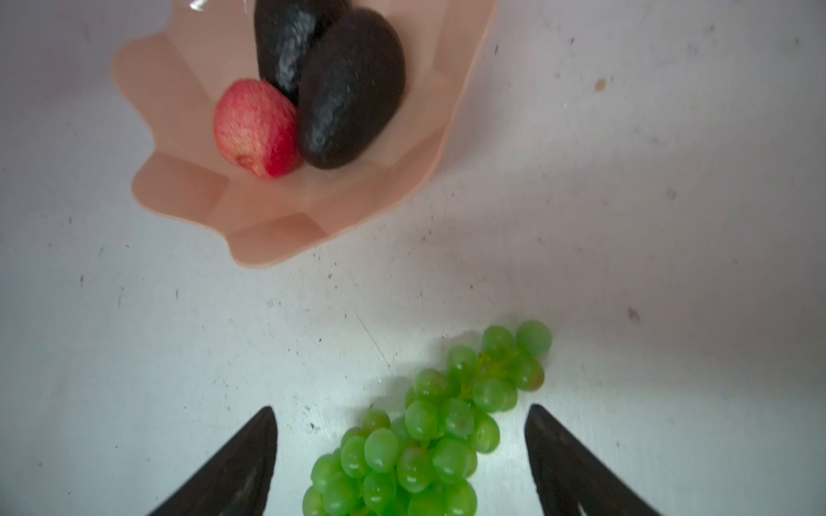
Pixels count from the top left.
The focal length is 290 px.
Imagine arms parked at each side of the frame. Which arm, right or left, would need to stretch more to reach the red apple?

right

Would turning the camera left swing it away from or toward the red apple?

toward

